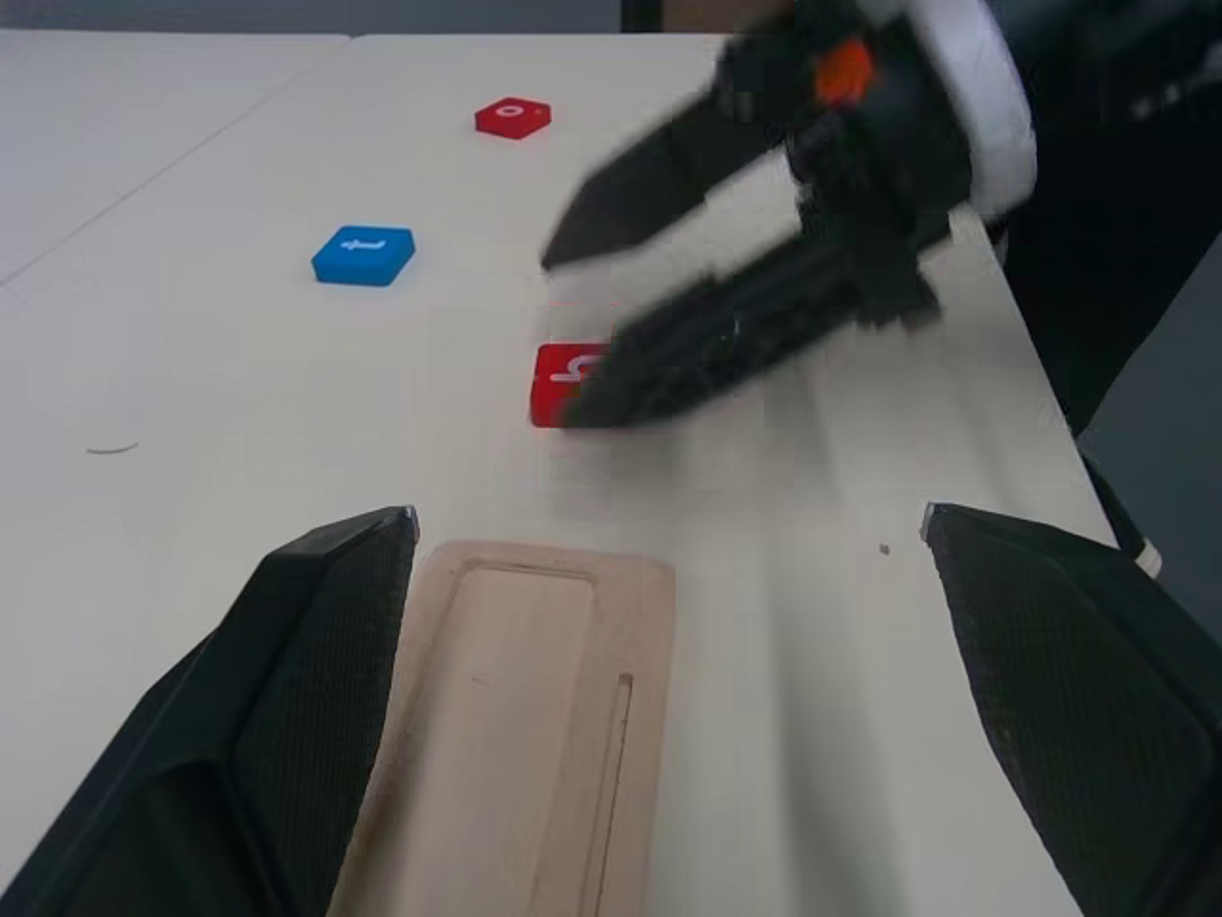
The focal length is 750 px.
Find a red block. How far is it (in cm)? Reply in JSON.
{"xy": [516, 119], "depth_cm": 40.1}
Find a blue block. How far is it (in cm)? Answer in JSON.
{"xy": [367, 256], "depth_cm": 29.0}
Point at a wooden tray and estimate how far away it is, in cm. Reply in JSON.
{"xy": [506, 807], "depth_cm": 13.7}
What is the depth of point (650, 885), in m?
0.132
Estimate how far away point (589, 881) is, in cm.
12.8
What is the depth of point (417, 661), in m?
0.160
